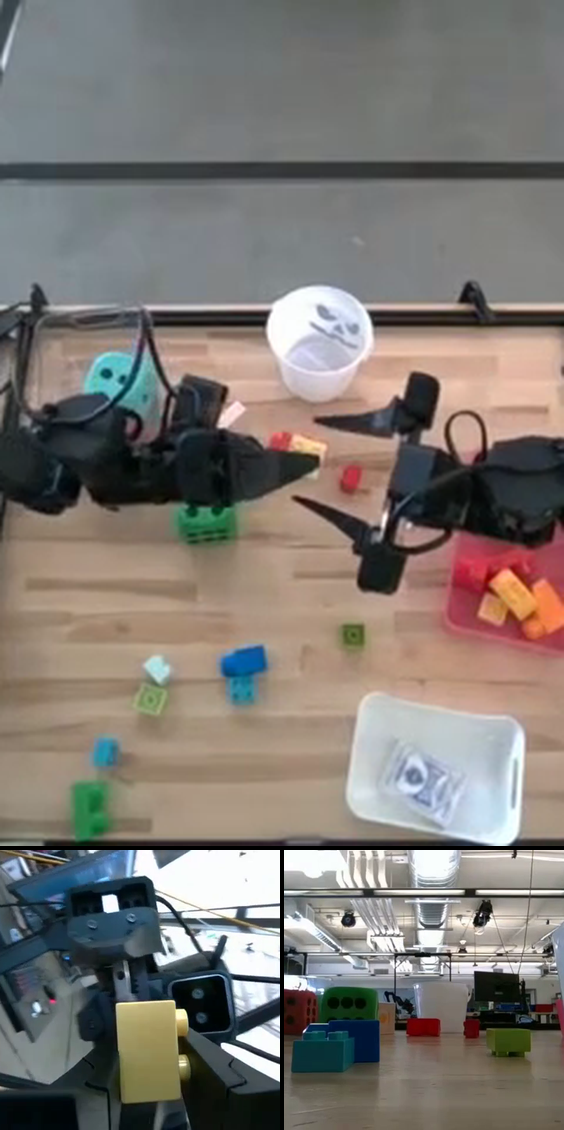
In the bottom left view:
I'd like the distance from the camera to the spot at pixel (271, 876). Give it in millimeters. about 2531 millimetres
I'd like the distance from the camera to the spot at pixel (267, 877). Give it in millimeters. about 2557 millimetres
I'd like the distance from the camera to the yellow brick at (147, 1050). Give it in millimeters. about 81 millimetres
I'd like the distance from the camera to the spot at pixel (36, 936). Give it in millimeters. about 493 millimetres
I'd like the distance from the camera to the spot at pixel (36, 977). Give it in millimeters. about 1217 millimetres
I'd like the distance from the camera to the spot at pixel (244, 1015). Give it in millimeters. about 642 millimetres
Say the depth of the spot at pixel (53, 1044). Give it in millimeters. about 3900 millimetres
